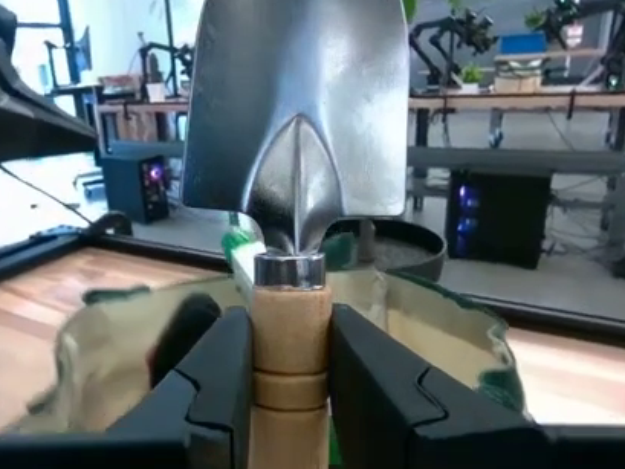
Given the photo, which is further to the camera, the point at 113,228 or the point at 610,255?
the point at 610,255

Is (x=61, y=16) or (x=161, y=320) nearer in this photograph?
(x=161, y=320)

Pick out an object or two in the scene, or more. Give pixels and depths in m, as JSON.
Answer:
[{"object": "metal collar", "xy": [291, 271], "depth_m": 0.096}, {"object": "wooden-handled trowel", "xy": [294, 98], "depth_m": 0.099}]

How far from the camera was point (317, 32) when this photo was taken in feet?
0.33

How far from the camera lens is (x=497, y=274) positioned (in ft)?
9.02

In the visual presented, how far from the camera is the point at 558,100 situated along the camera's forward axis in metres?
2.71

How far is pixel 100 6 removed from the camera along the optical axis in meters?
4.19

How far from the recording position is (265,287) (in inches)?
3.78

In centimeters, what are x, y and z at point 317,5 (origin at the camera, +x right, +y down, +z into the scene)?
(0.1, -4.5, 10.0)

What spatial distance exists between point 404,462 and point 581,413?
34.5cm

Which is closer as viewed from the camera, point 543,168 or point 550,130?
point 543,168

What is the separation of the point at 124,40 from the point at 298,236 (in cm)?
479.6

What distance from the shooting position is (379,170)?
104mm

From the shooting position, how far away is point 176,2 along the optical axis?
13.429ft

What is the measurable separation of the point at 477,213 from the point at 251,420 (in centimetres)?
290.7

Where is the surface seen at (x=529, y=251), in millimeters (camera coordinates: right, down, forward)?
(1141, 92, 2805)

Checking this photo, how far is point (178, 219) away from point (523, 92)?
240.5 centimetres

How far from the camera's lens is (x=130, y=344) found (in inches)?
8.33
